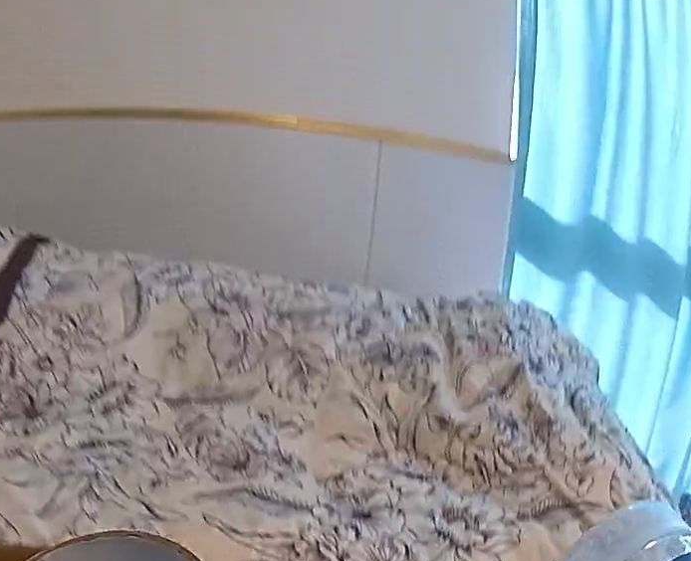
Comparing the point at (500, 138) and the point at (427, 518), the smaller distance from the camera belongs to the point at (427, 518).
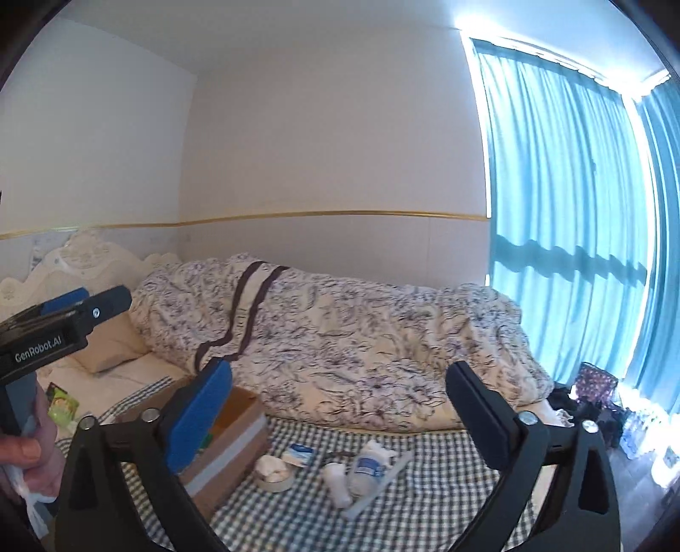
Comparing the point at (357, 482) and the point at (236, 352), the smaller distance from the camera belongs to the point at (357, 482).
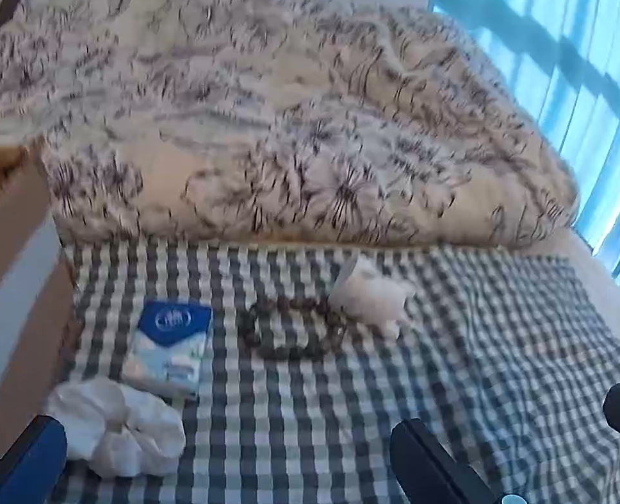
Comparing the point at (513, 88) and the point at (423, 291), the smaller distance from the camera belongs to the point at (423, 291).
